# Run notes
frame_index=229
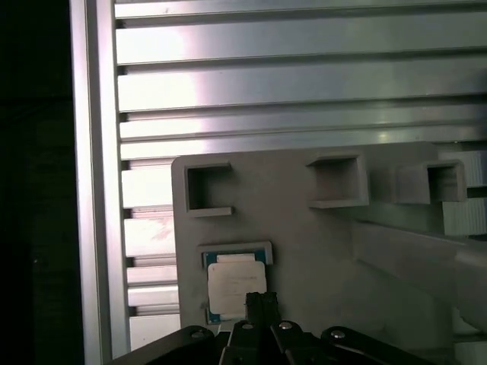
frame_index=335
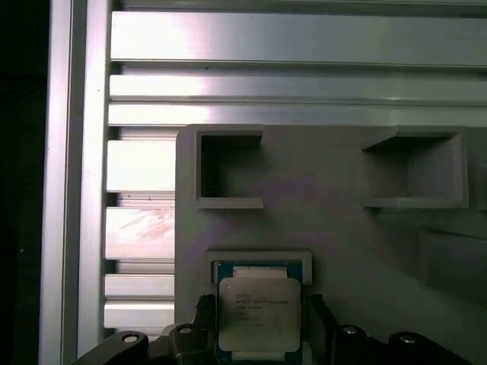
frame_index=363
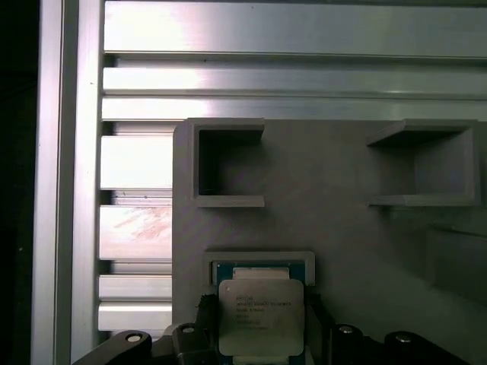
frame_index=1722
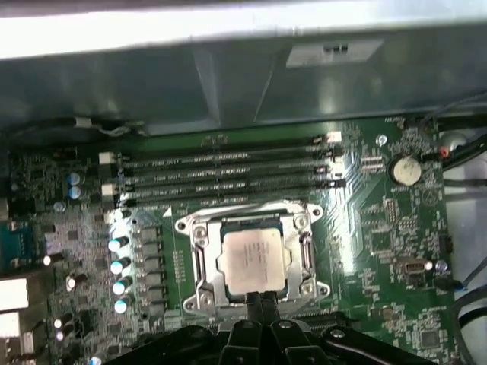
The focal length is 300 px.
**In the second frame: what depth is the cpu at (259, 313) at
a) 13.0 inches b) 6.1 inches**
b

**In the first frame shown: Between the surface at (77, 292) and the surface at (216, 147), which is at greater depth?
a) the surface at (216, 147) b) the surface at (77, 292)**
b

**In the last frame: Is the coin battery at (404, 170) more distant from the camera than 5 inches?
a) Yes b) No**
a

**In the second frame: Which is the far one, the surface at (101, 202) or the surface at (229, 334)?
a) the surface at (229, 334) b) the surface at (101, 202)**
b

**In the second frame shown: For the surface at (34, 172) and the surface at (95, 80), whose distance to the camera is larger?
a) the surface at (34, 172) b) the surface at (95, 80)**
a

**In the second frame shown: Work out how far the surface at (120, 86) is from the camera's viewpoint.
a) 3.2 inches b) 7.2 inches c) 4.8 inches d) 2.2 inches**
b

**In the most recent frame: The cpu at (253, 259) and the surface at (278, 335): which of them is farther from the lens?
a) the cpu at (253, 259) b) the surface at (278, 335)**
a

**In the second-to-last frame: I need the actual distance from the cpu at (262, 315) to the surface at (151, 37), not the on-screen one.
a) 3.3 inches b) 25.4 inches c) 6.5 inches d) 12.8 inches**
c

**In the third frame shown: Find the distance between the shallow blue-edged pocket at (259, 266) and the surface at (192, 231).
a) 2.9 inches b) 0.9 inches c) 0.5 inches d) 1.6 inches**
d

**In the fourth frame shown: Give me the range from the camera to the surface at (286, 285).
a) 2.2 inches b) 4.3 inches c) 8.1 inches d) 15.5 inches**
c

